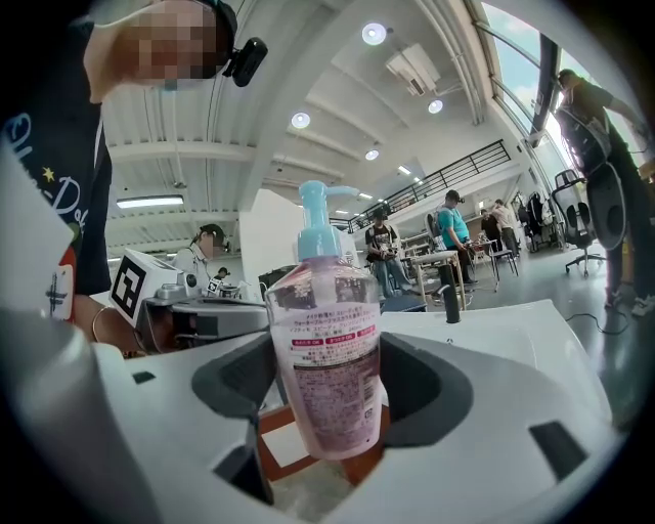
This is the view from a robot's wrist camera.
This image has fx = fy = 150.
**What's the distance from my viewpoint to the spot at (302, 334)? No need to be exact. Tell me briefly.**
Relative to the camera, the spot at (302, 334) sits at a depth of 7 cm.

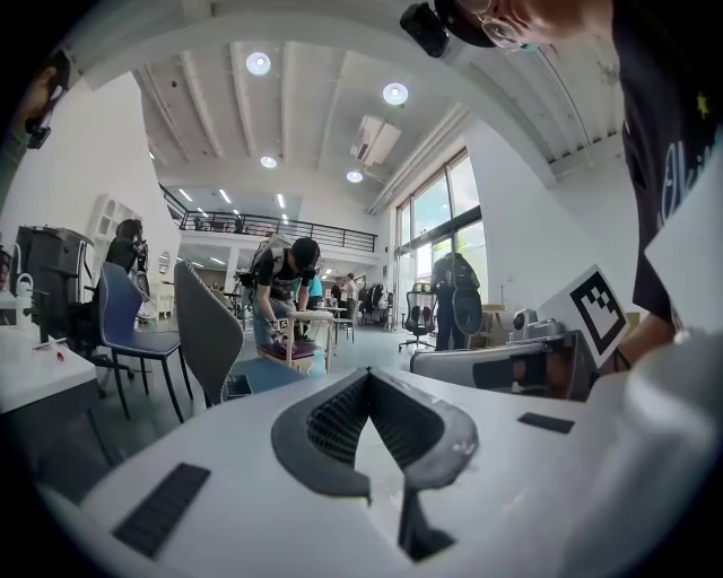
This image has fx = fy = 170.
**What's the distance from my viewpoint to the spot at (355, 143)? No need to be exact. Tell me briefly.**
Relative to the camera, the spot at (355, 143) sits at a depth of 402 cm.

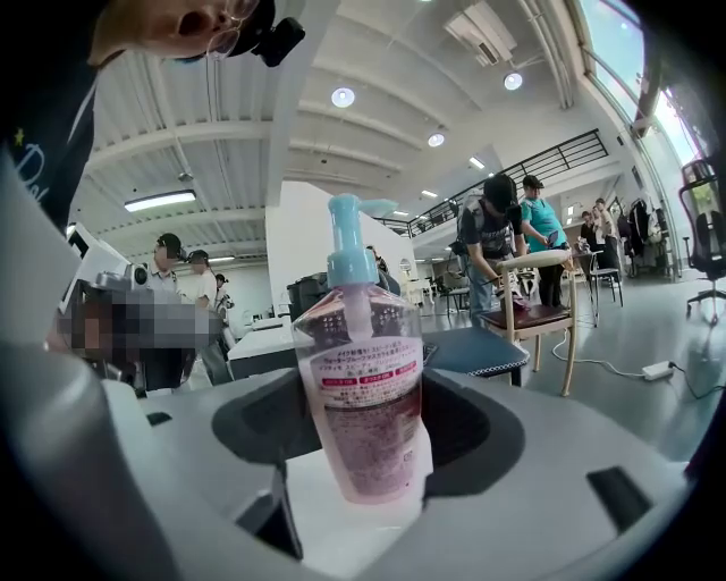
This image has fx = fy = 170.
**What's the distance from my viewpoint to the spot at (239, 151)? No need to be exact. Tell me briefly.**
Relative to the camera, the spot at (239, 151) sits at a depth of 148 cm.

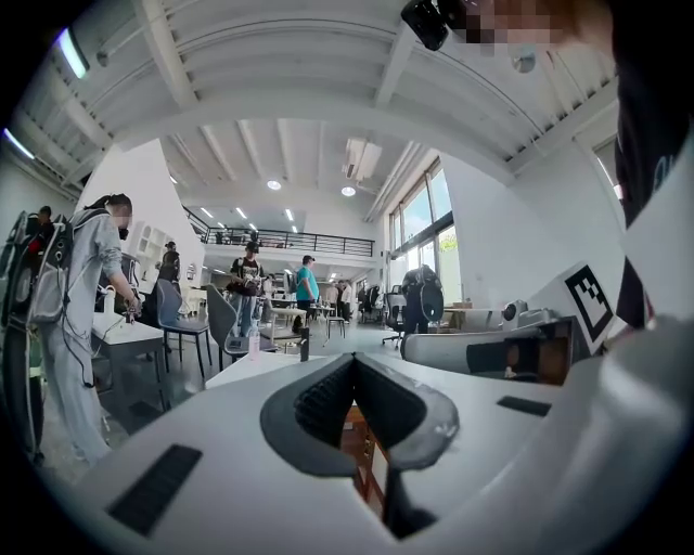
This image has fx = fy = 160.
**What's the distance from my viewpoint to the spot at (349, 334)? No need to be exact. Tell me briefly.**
Relative to the camera, the spot at (349, 334) sits at a depth of 379 cm.

